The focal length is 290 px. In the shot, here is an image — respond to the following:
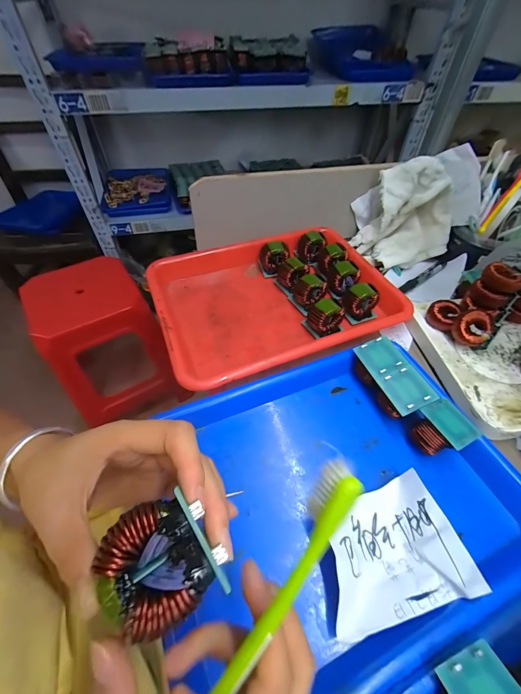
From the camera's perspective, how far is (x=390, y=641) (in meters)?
0.21

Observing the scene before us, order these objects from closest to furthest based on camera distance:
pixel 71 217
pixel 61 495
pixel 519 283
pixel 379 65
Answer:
1. pixel 61 495
2. pixel 519 283
3. pixel 379 65
4. pixel 71 217

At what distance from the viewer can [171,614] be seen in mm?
116

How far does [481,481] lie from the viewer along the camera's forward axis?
28.9cm

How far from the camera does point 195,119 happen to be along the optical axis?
0.94m

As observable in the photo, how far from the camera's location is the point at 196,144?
111.8cm

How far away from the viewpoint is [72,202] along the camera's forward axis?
1.23 meters

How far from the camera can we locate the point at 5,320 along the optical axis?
1598 millimetres

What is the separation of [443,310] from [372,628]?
1.166ft

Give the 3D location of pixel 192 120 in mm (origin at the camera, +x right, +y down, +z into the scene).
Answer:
(-224, -740, 947)

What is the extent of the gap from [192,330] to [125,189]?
3.636 feet

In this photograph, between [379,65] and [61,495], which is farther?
[379,65]

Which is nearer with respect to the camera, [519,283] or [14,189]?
[519,283]

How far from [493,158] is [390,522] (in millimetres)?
599

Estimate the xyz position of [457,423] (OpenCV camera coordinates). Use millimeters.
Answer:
(197, 77, 290)

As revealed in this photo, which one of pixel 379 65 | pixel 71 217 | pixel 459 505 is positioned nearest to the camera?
pixel 459 505

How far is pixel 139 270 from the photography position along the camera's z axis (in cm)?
130.5

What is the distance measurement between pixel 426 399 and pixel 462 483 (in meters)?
0.09

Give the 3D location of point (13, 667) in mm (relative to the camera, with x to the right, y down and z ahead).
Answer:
(-128, 166, 150)

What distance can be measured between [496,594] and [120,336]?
0.88 m

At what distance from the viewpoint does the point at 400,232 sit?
20.14 inches

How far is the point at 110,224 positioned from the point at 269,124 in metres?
0.69

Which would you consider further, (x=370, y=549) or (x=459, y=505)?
(x=459, y=505)
